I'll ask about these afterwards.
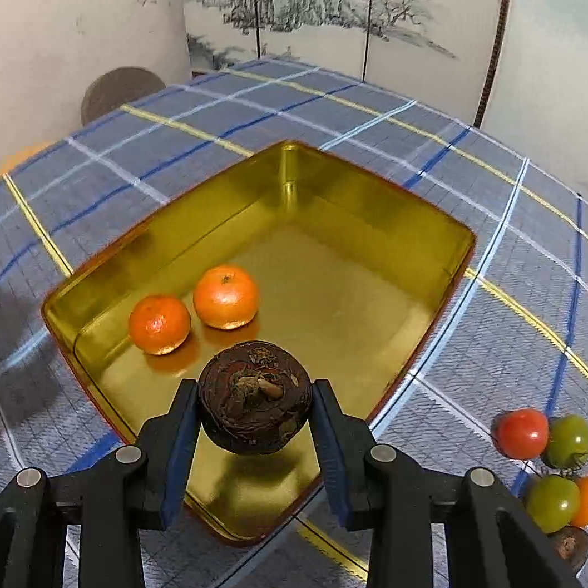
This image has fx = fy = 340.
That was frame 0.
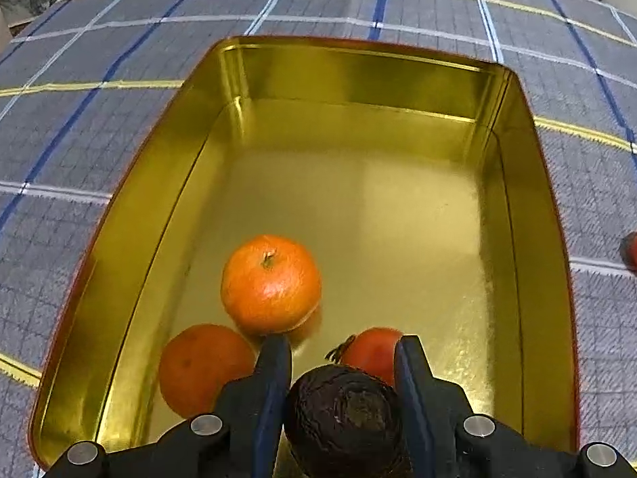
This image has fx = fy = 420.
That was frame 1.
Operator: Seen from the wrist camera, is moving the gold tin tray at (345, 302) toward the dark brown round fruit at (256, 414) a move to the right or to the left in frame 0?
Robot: left
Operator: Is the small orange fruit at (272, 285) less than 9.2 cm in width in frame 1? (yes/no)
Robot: Yes
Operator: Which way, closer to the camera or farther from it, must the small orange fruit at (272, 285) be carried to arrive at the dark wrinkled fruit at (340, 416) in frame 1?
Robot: closer
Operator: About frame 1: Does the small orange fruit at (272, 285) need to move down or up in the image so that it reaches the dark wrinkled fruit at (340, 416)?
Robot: down
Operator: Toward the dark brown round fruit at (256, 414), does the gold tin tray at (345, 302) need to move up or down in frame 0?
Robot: down
